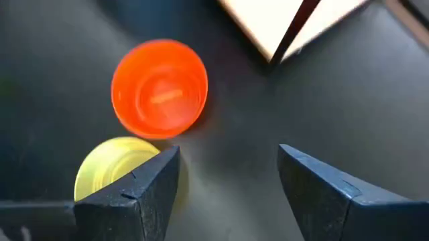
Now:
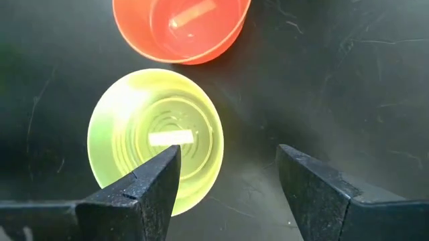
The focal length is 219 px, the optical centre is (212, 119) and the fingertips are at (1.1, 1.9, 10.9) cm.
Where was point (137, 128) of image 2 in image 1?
[113, 171]
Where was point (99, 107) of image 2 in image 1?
[88, 160]
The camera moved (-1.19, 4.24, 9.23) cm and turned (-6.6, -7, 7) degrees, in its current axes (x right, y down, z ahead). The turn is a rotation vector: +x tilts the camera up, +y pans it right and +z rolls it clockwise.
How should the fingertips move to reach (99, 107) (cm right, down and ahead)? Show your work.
Same point in image 1: (88, 160)
Lens distortion: small
Corrected for the turn = (88, 160) rotated by (6.6, 7, -7) degrees = (127, 145)
Disparity in y = 145 - 107 = 38 px
Pixels from centre = 145 - 119 = 26 px
Depth = (focal length * move down - pixels from centre * move ahead) / disparity = (219 * 4.24 - 26 * 9.23) / 38 = (928.56 - 239.98) / 38 = 688.58 / 38 = 18.1 cm
Right of the camera = (x - centre x) * depth / focal length = (99 - 212) * 18.1 / 219 = -9.3 cm
Down from the camera = (y - centre y) * depth / focal length = (107 - 119) * 18.1 / 219 = -1.0 cm
From the fingertips = (right, down, depth) - fingertips = (-9.3, -1.0, 18.1) - (1.1, 1.9, 10.9) = (-10.4, -2.9, 7.2) cm
Between the fingers? no
